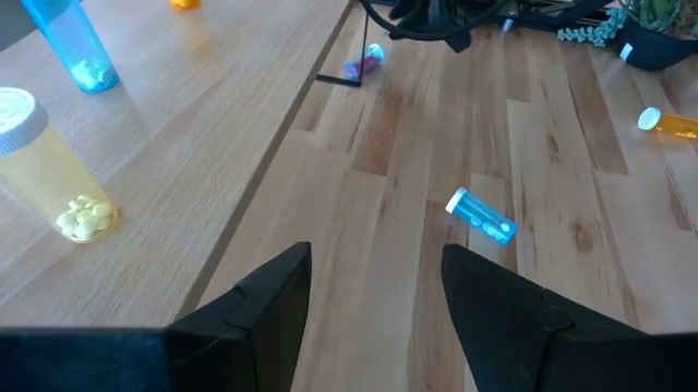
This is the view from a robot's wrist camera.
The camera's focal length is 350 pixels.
Query: Scanning the image from left to right, would you reach the pale yellow bottle at column 47, row 179 after or before the gripper?
Result: Before
Query: If the gripper is at the image centre, which way, left or right, must it move in the image to get away from the pale yellow bottle at column 47, row 179?
Result: Right
Query: After turning this image 90 degrees to the left, is the light blue bottle at column 466, row 207 in the top or bottom half?
Result: Top
